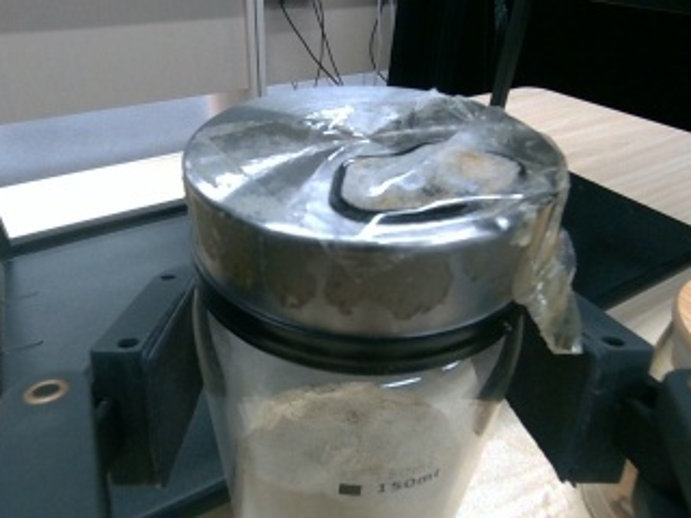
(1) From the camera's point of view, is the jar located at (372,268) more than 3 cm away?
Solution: yep
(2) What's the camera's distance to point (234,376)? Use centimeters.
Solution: Roughly 6.2 cm.
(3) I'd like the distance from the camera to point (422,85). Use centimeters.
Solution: Somewhere near 140.9 cm.
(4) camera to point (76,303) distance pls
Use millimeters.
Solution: Its depth is about 218 mm.
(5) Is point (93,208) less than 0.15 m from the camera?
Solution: nope
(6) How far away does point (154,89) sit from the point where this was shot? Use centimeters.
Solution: The camera is 130.6 cm from point (154,89).
